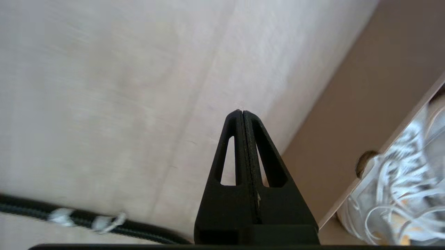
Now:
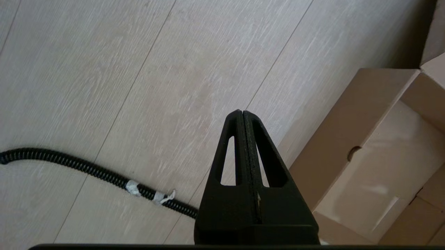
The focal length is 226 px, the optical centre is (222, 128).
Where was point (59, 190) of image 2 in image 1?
out of view
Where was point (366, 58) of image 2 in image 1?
out of view
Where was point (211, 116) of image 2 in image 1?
[145, 112]
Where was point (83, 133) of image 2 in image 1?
out of view
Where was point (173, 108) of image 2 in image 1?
[86, 110]
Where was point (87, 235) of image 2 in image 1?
out of view
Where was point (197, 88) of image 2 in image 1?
[113, 73]
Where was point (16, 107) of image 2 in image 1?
out of view
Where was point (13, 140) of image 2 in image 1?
out of view
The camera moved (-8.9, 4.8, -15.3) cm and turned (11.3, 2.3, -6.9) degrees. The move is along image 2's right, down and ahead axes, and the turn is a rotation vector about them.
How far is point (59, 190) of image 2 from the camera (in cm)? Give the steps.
Match in image 1: out of view, so can't triangulate
Estimated depth ~ 45.6 cm
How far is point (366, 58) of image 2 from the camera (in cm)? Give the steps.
Match in image 1: out of view, so can't triangulate
Estimated depth ~ 43.4 cm
